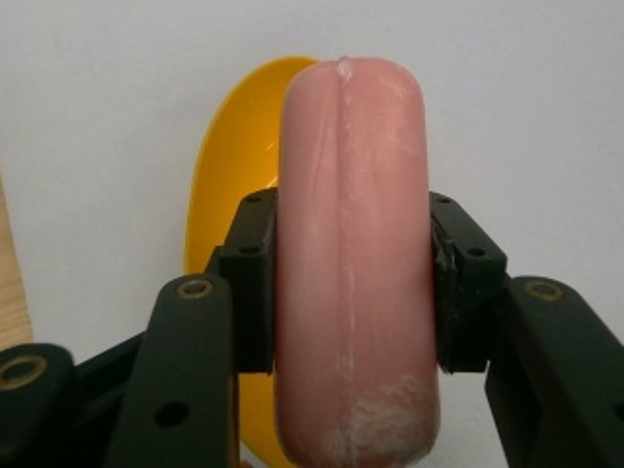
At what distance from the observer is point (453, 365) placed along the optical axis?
0.08 meters

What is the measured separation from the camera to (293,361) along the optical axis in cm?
7.1

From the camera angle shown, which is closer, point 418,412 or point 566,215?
point 418,412

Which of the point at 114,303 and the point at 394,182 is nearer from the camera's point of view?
the point at 394,182

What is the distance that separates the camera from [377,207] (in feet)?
0.23

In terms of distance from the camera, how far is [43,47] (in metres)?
0.21

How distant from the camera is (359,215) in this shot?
2.76 inches

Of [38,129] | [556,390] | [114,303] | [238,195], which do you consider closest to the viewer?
[556,390]

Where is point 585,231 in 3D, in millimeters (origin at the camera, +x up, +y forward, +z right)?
(1, 187, 123)

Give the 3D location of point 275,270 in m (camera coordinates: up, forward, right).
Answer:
(-0.007, 0.082, -0.007)

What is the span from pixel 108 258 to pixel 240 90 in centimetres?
9.5

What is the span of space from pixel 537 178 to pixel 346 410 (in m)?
0.17

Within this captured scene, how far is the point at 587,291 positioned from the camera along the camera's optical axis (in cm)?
17.9

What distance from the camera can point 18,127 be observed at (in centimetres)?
19.8

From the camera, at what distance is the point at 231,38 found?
0.695ft

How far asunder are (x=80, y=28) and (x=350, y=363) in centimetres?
22.6

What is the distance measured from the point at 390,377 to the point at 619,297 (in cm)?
16.5

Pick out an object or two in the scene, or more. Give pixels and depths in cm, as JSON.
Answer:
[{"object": "pink sausage", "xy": [353, 264], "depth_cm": 6.9}, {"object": "yellow dish", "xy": [231, 166], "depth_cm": 14.4}]
